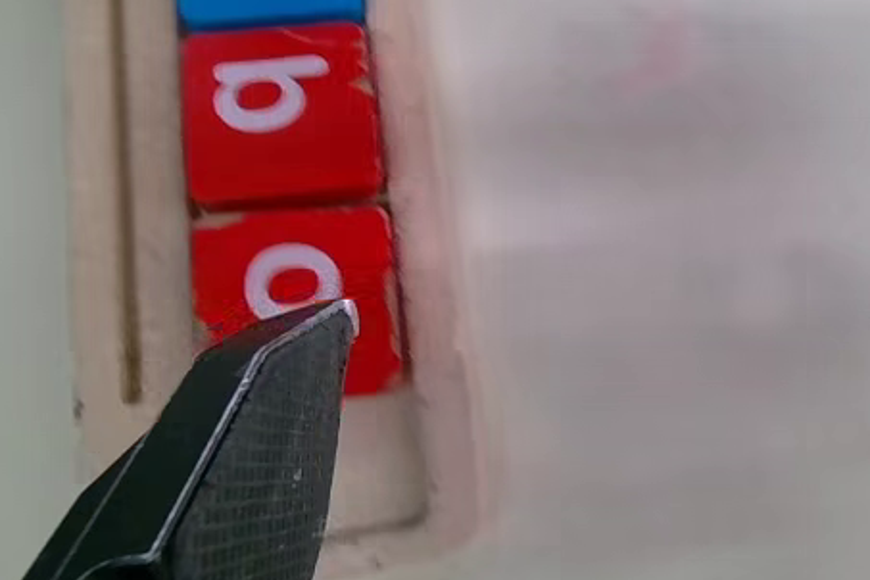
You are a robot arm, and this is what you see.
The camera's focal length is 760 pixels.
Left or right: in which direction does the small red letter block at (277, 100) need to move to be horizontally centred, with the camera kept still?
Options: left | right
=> right
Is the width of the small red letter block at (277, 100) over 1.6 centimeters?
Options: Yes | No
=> Yes
